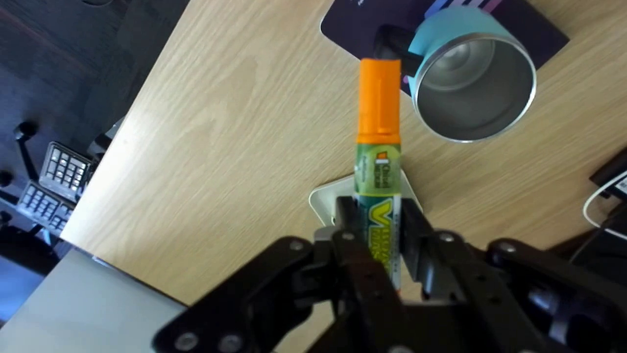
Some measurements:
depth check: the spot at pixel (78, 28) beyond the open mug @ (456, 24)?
yes
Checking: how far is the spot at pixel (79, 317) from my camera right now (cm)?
78.6
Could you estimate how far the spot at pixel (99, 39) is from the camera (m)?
1.311
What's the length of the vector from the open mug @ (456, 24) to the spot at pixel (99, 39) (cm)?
141.3
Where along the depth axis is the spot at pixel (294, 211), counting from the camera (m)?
0.553
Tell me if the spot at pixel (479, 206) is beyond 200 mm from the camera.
yes
